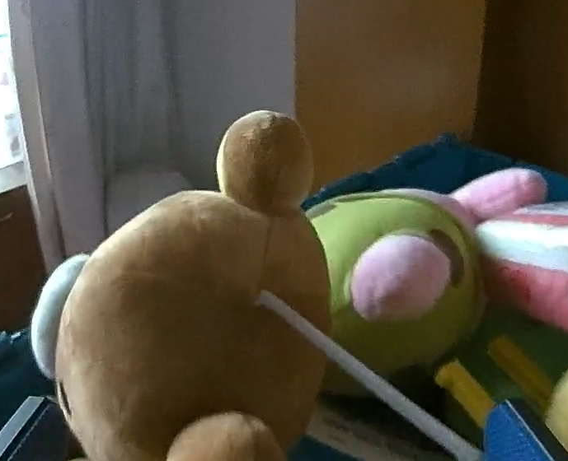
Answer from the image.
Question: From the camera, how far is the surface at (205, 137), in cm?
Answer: It's 123.2 cm away.

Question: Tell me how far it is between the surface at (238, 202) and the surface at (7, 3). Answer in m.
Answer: I get 0.944 m.

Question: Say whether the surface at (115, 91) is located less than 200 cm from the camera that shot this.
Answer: yes

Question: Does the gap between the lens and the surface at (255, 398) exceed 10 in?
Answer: no

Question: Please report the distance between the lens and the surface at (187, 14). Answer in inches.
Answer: Roughly 44.0 in.

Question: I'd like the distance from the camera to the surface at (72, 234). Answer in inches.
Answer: 42.2 in, roughly.

